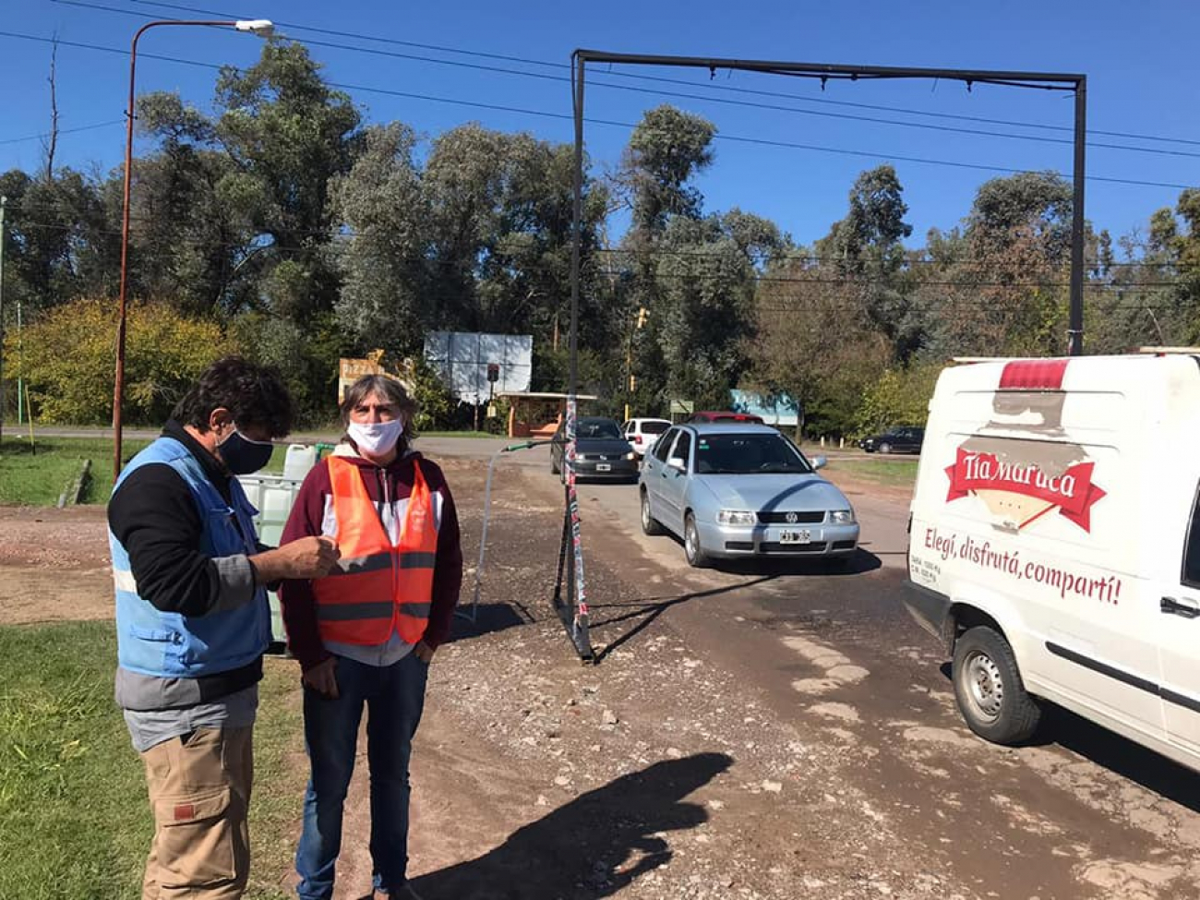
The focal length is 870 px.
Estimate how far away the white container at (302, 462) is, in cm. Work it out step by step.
Opposite edges: (299, 444), (299, 481)
True span: about 27.5 cm
Apparent span = 481 - 444 = 37 px
Depth = focal length * true span / apparent span = 870 * 27.5 / 37 = 646.6 cm
